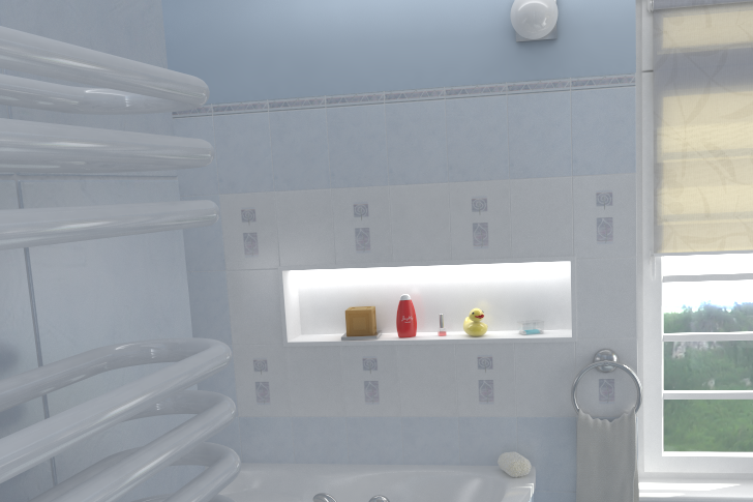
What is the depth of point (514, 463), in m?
3.827
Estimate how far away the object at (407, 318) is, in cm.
402.2
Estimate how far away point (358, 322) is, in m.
4.021
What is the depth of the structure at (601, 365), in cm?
380.7
